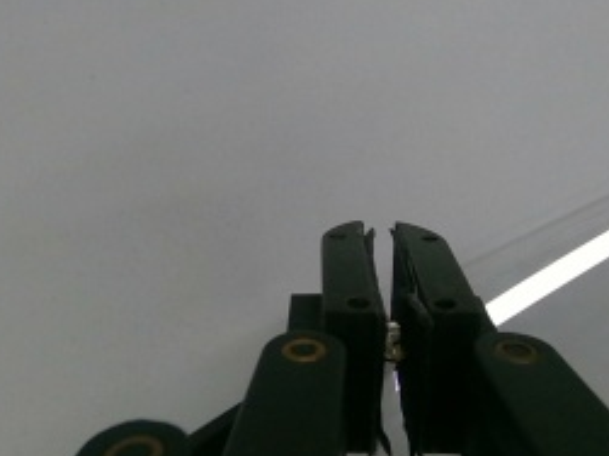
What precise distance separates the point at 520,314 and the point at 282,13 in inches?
4.65

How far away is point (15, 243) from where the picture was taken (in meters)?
0.148

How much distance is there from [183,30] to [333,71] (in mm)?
49

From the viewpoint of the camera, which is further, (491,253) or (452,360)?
(491,253)

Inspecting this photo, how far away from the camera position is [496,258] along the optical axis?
15.1 cm

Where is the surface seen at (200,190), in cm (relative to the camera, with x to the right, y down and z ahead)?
(-3.0, -1.1, 15.4)

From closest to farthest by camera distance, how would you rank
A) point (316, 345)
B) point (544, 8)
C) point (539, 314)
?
point (316, 345) < point (539, 314) < point (544, 8)

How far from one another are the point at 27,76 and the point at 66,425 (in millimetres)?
102

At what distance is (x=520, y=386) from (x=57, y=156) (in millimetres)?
140

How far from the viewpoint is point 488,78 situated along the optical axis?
16.7 centimetres

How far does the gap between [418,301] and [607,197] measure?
4.18 inches

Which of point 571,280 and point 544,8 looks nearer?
point 571,280

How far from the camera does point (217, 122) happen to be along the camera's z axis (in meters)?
0.159

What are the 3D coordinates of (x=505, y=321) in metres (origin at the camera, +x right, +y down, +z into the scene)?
(0.057, 0.026, 0.146)

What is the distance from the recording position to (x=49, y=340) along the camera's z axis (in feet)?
0.463

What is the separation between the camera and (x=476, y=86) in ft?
0.544

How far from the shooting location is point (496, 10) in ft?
0.570

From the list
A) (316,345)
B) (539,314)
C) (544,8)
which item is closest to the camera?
(316,345)

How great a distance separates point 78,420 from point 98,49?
0.108 meters

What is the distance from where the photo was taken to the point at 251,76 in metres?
0.164

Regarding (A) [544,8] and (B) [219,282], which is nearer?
(B) [219,282]

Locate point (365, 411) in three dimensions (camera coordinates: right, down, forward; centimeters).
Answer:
(0.9, 2.8, 7.9)

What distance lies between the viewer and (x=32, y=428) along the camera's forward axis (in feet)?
0.444
